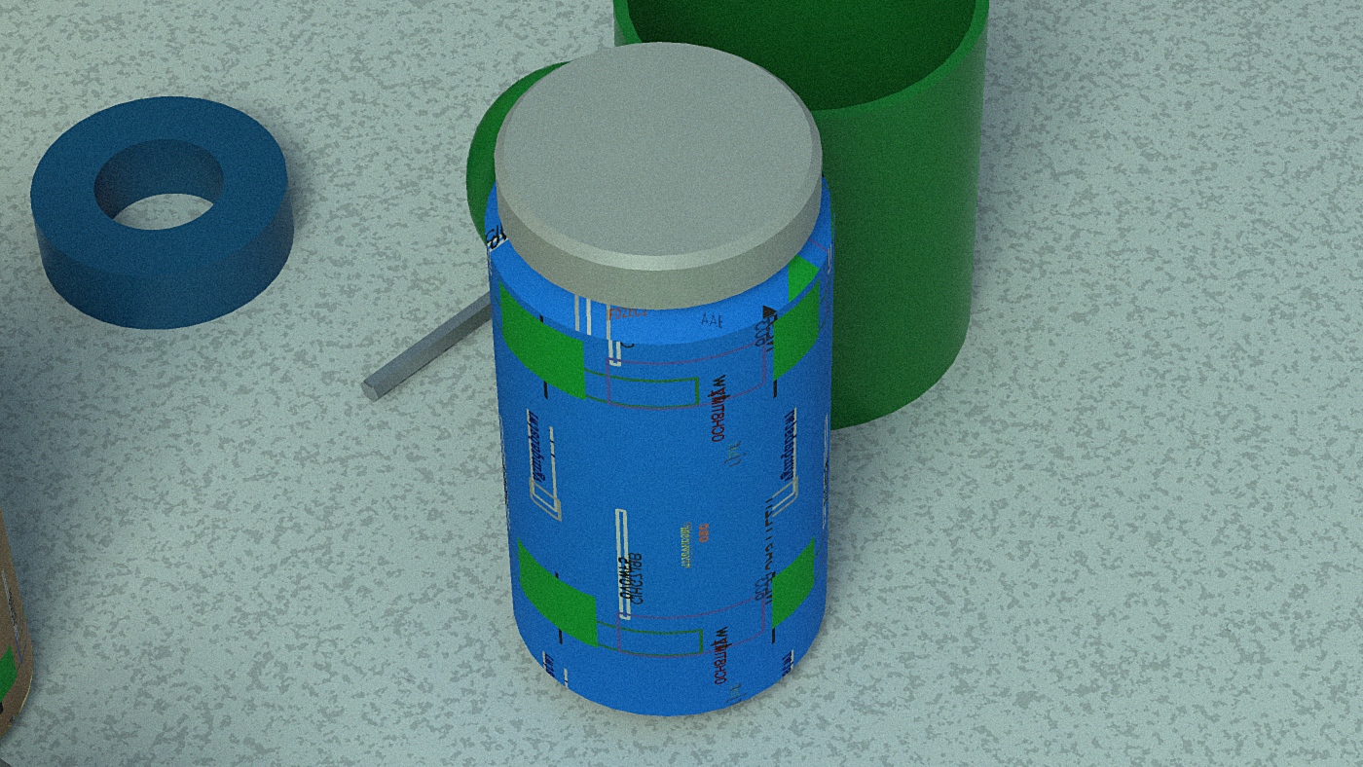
1. How far back from the lens is the driver bit?
Its depth is about 0.906 m.
2. Can you tell whether the roll of tape is broader than 0.05 m?
yes
3. How far should the jaws open to grab the jar?
My estimate is 0.069 m.
4. Find the depth of the roll of tape.
It's 0.908 m away.
